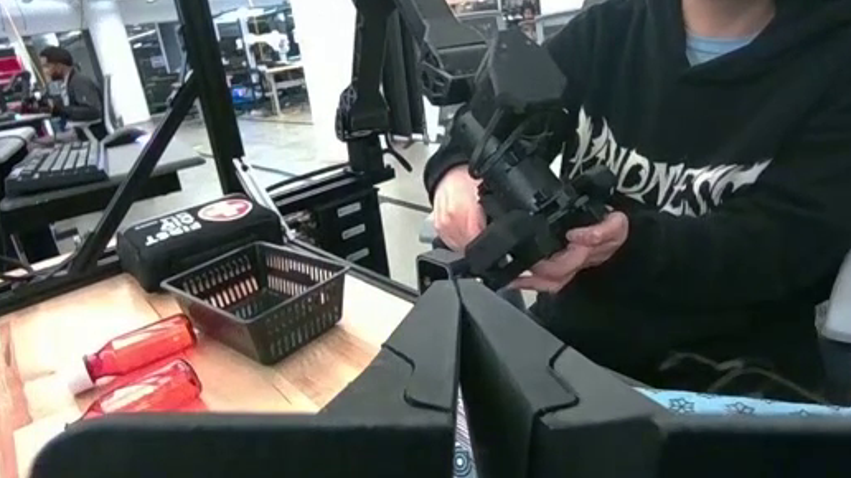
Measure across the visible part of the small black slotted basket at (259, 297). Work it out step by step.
True size ≈ 14.4 cm
Edges: (201, 329), (343, 266)
Apparent size = √((343 − 201)² + (329 − 266)²) = 155 px
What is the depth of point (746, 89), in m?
0.493
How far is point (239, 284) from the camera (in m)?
0.573
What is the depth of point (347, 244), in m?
0.945
